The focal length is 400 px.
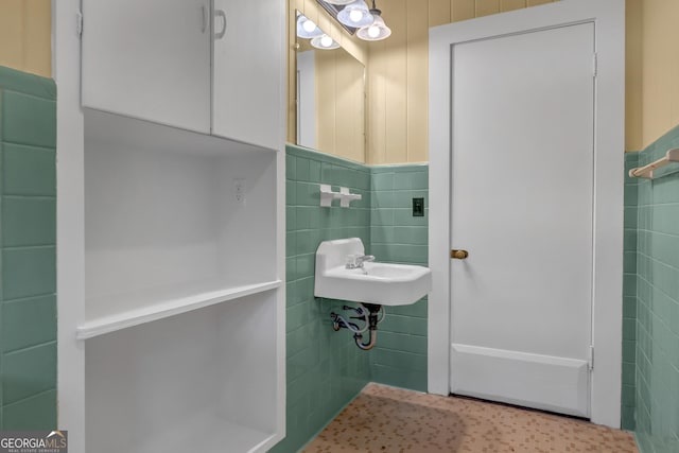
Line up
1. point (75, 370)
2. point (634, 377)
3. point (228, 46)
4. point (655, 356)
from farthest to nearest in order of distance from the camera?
point (634, 377)
point (655, 356)
point (228, 46)
point (75, 370)

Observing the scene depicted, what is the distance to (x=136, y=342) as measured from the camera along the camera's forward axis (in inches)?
57.7

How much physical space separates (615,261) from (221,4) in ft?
7.07

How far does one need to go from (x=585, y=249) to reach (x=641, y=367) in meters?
0.61

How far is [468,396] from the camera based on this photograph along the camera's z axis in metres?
2.43

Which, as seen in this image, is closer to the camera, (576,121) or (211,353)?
(211,353)

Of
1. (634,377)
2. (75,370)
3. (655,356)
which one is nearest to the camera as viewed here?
(75,370)

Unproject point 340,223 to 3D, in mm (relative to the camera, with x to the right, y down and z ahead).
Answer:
(3, -18, 2221)

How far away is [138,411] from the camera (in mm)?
1475

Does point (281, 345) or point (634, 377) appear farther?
point (634, 377)

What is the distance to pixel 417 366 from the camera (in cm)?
252

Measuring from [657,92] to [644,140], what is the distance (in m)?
0.31

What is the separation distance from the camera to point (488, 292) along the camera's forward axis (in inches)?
92.8

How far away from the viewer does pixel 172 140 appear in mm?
1357

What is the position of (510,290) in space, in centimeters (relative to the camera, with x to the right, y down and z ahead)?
(99, 37, 230)

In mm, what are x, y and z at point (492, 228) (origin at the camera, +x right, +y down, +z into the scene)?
(896, 12, 2336)

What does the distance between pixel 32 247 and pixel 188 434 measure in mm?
1092

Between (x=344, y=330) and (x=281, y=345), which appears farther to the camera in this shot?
(x=344, y=330)

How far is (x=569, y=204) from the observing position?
2158 millimetres

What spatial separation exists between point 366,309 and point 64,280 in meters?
1.48

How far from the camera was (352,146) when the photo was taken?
2.47m

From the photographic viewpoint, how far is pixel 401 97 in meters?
2.56

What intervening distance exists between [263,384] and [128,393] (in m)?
0.51
